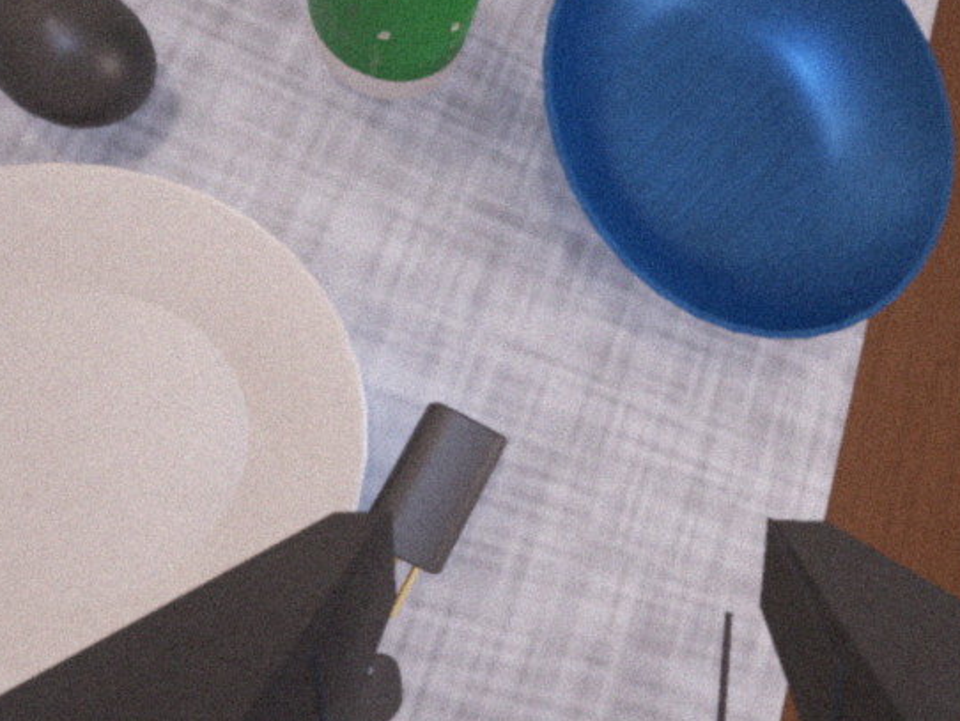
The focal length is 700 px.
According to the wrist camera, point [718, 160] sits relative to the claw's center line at 45 millimetres up.
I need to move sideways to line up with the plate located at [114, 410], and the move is 141 millimetres to the left.
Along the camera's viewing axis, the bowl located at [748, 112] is 301 millimetres out.
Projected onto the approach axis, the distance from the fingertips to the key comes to 91 millimetres.
